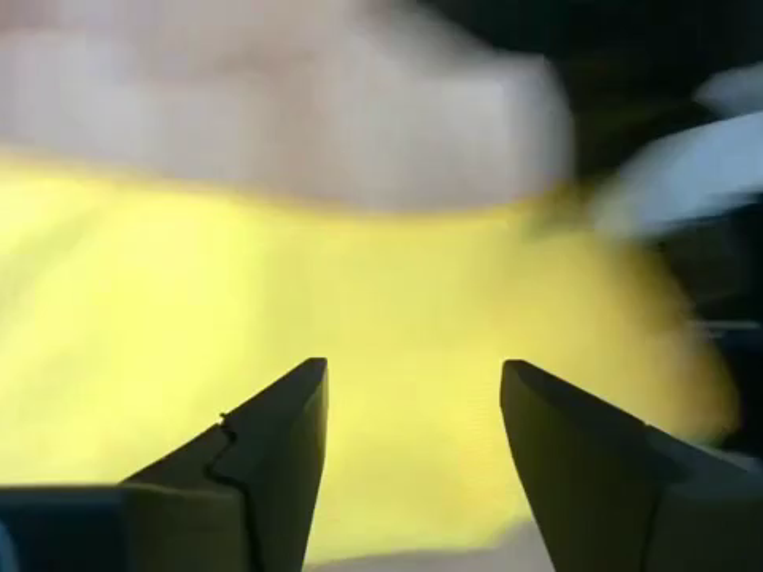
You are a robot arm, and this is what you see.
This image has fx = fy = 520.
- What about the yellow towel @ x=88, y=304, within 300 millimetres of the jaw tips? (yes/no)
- Yes
